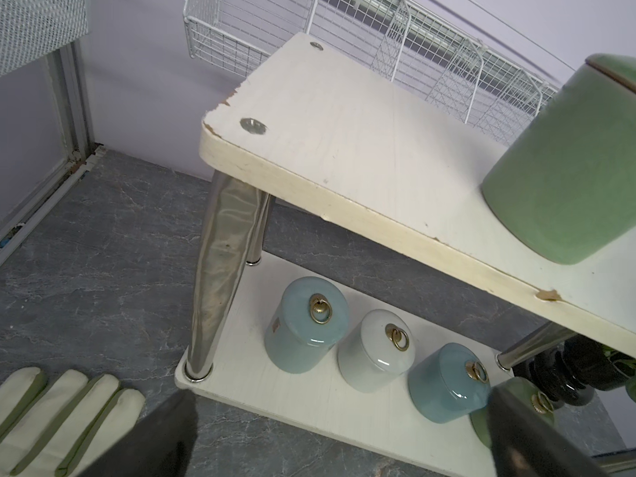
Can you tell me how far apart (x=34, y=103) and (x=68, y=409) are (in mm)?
410

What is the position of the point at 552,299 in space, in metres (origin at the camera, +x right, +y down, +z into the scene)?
(0.125, 0.030, 0.150)

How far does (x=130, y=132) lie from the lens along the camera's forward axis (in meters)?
0.56

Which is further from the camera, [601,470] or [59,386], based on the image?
[59,386]

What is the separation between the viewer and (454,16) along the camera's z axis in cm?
41.5

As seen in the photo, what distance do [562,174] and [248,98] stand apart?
0.17 meters

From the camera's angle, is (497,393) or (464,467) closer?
(497,393)

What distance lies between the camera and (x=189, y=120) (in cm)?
54.6

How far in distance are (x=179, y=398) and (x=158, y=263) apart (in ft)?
1.38

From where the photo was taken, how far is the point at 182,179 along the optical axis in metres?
0.58

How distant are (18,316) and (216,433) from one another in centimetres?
26.0

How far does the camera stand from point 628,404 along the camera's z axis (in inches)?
23.62

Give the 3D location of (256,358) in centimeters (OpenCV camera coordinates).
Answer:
(-7.2, 13.4, 36.1)

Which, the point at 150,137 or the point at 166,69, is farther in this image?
the point at 150,137

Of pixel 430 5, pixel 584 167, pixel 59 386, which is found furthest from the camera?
pixel 430 5

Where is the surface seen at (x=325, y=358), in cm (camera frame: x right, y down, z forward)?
(1.1, 14.8, 39.2)

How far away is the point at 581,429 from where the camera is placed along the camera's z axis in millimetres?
559

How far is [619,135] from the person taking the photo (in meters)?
0.13

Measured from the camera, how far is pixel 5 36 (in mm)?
188

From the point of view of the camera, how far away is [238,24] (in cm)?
43.8

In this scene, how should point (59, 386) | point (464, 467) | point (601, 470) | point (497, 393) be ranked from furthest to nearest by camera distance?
1. point (464, 467)
2. point (59, 386)
3. point (497, 393)
4. point (601, 470)

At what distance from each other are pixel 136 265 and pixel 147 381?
0.16 m

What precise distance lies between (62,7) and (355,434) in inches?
17.86
